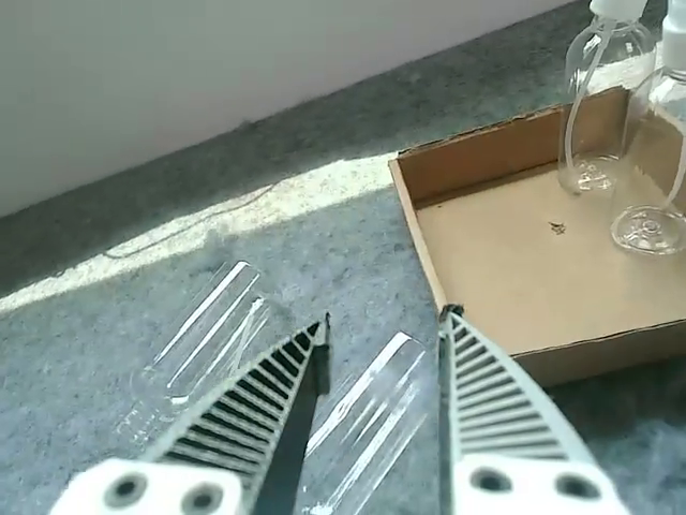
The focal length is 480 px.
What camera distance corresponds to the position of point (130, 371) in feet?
0.991

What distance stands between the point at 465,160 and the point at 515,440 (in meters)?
0.245

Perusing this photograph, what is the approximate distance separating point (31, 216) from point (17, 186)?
3.1cm

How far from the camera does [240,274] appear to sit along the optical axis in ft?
1.088

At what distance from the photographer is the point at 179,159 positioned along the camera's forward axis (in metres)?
0.455

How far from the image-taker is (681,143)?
253mm

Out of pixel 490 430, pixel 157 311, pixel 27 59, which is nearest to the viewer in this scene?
pixel 490 430

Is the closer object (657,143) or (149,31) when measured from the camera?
(657,143)

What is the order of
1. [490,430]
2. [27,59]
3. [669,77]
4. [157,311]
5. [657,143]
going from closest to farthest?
[490,430]
[669,77]
[657,143]
[157,311]
[27,59]

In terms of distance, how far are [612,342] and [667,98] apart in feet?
0.340

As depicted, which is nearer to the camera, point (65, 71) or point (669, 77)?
point (669, 77)

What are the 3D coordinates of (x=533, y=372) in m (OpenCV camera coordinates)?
(0.083, 0.050, 0.211)

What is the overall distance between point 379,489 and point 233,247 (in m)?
0.200

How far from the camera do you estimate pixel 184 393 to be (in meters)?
0.279

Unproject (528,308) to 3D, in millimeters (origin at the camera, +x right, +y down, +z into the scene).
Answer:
(97, 27, 252)

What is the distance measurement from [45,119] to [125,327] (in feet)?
0.734

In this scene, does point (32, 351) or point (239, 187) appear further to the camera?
point (239, 187)

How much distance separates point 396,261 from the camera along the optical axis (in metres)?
0.302

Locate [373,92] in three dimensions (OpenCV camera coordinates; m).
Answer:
(0.028, -0.148, 0.438)

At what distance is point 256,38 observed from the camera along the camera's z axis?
1.355 ft

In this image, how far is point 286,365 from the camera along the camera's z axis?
11.6 cm

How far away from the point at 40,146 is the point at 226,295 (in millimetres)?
260

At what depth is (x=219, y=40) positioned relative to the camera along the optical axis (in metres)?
0.408
